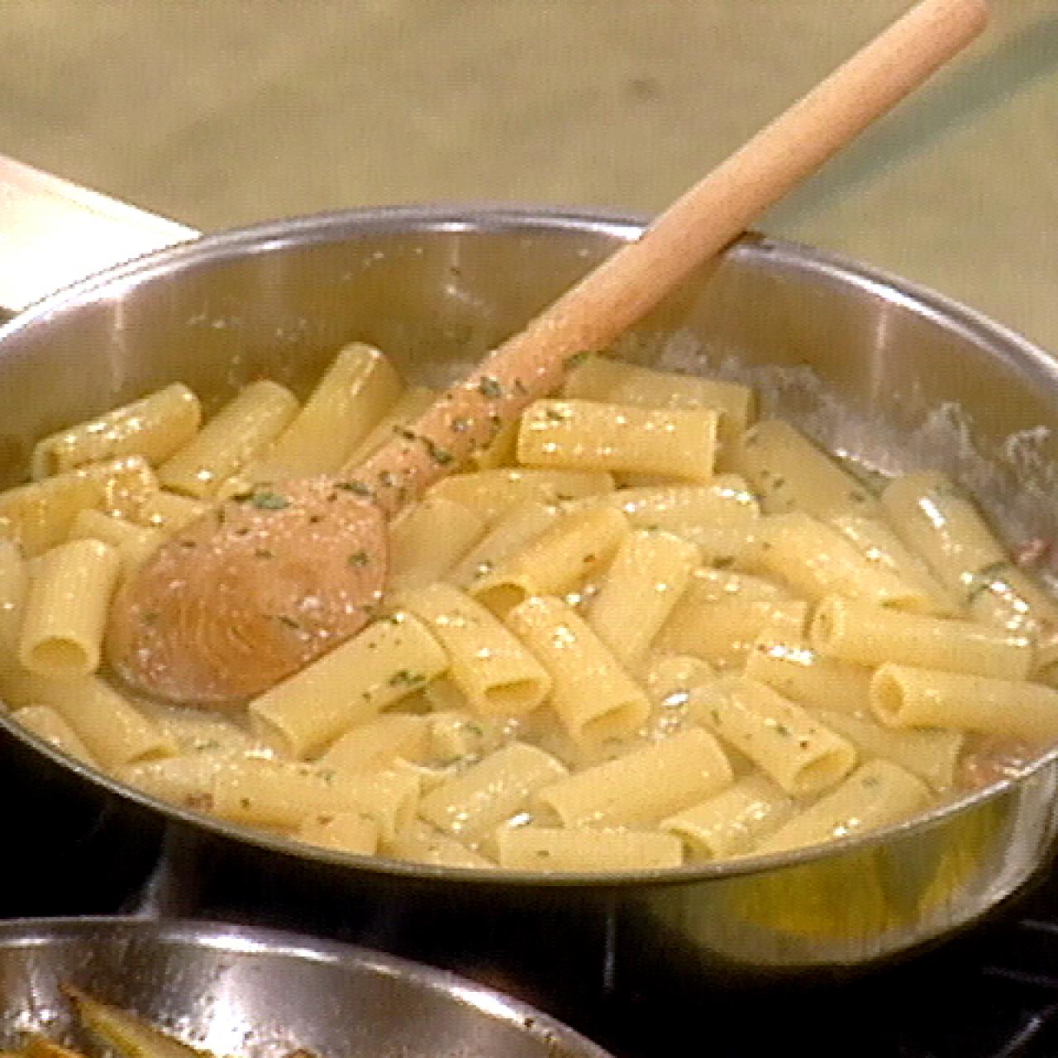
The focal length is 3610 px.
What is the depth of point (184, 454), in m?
0.884
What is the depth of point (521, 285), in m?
0.906
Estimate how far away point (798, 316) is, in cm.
89.6
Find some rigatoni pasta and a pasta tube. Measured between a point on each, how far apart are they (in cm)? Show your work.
Rigatoni pasta: at (123, 433), depth: about 87.5 cm
Pasta tube: at (917, 640), depth: about 80.9 cm
Offset in the image plane: about 19.2 cm
Depth offset = 87.5 - 80.9 = 6.6 cm
Straight-line distance = sqrt(offset in the image plane^2 + depth offset^2) = sqrt(19.2^2 + 6.6^2) = 20.3 cm
